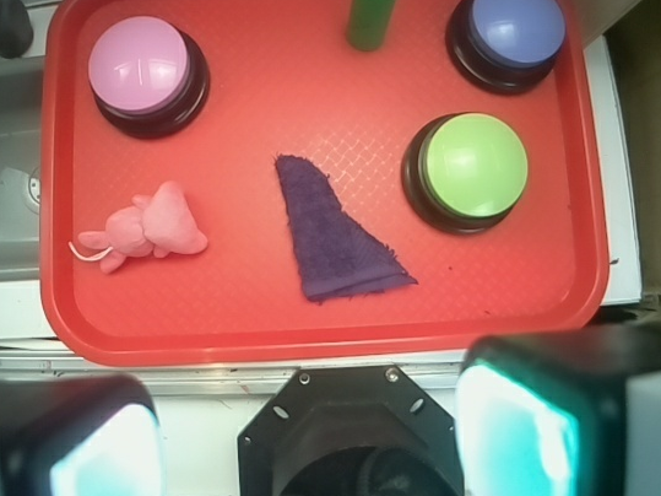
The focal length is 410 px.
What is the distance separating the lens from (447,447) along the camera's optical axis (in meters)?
0.266

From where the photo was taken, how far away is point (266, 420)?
267mm

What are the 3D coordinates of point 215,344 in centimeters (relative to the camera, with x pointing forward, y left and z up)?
(27.5, 7.9, -6.6)

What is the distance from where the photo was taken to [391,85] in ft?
1.002

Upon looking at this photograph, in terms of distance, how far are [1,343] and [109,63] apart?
0.724ft

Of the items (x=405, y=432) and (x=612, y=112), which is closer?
(x=405, y=432)

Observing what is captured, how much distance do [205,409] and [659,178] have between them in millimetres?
383

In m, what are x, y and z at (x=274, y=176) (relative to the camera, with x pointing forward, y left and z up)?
(0.296, 0.041, 0.052)

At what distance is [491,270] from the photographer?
0.300m

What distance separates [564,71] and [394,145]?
14.8 centimetres

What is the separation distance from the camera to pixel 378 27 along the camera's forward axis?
28.1 centimetres

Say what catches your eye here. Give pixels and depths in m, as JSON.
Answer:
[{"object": "blue button", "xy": [515, 23], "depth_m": 0.280}, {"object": "little pink plush toy", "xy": [151, 226], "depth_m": 0.252}, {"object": "green tube", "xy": [372, 5], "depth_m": 0.259}, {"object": "pink button", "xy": [140, 68], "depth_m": 0.264}, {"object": "big red tray", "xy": [312, 323], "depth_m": 0.289}, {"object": "green button", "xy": [473, 167], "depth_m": 0.269}]

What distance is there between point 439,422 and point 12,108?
40.0 cm

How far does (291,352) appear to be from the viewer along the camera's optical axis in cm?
27.6

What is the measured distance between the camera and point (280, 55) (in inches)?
11.95

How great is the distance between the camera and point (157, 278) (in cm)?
28.5
